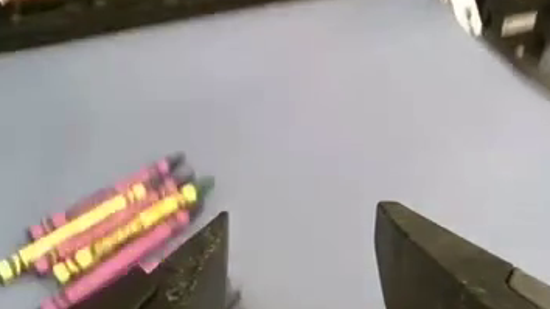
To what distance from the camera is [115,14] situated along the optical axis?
38.7 cm

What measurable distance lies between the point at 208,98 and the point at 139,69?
0.064m

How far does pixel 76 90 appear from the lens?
33.1 cm

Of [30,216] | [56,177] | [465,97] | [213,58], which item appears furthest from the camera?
[213,58]

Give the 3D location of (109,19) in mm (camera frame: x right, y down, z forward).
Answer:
(-131, -107, 386)

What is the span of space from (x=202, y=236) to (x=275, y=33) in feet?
1.085

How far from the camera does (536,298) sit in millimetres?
66

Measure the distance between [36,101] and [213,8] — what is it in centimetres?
16.6

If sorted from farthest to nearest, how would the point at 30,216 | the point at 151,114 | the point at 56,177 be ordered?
1. the point at 151,114
2. the point at 56,177
3. the point at 30,216

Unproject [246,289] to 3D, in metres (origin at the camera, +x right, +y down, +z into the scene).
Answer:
(-0.013, 0.059, 0.222)

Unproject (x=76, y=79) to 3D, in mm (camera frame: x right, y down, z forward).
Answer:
(-138, -52, 341)

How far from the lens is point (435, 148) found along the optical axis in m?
0.297

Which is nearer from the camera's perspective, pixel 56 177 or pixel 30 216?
pixel 30 216

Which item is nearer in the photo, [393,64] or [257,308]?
[257,308]

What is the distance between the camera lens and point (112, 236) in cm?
23.3

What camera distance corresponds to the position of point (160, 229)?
241 mm

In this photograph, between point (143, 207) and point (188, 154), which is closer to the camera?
point (143, 207)

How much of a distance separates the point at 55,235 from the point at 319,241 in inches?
4.92

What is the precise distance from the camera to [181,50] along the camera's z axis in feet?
1.222

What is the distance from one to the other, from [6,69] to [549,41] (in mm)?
575

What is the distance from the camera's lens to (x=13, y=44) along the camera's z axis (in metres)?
0.366

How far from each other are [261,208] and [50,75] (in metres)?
0.195

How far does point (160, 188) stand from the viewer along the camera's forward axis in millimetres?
260
